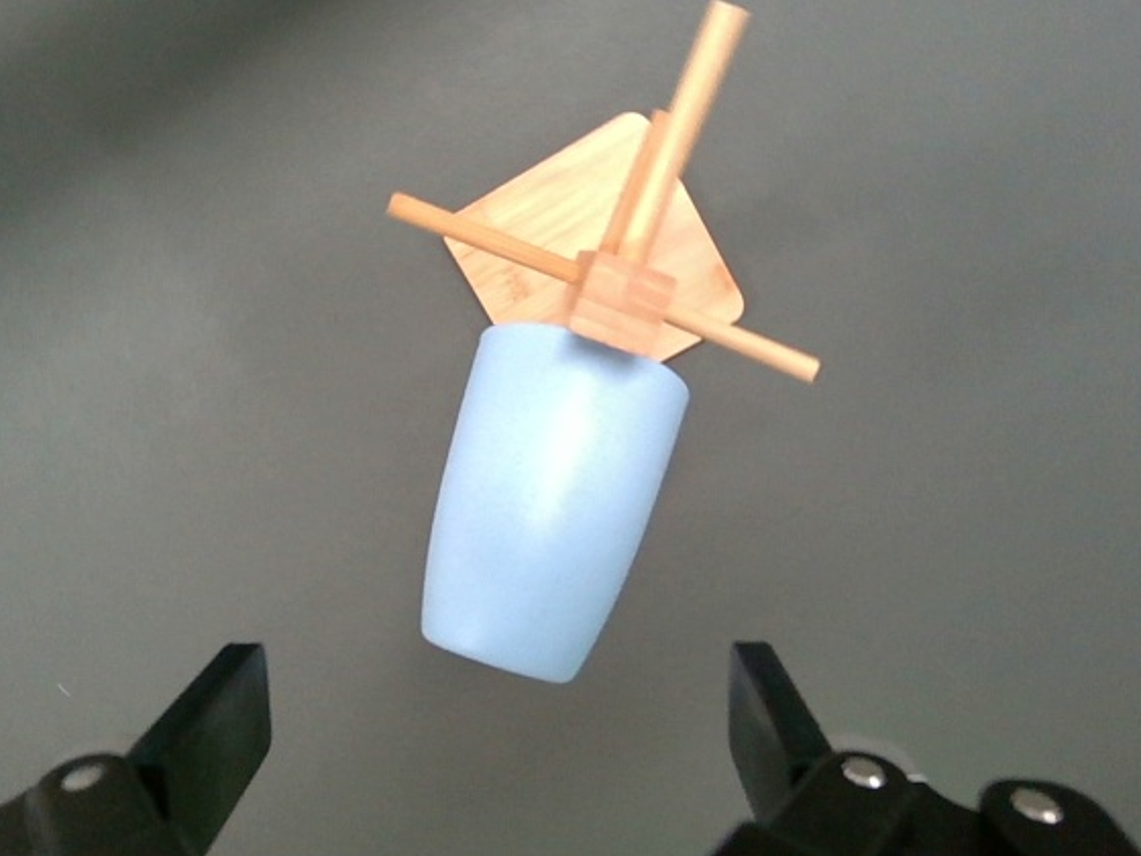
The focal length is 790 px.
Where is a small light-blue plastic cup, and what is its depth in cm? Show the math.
Position in the image: (567, 420)
Endpoints: (444, 471), (643, 532)
Apparent size = sqrt((643 - 444)^2 + (532 - 471)^2) = 208 px
True size: about 7.0 cm
Distance = focal length * true size / apparent size = 790 * 7.0 / 208 = 26.6 cm
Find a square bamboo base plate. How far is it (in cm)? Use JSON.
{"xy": [559, 204], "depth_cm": 54.5}
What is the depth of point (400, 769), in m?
0.634
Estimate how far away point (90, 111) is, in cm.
55.4
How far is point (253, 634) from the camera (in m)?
0.618
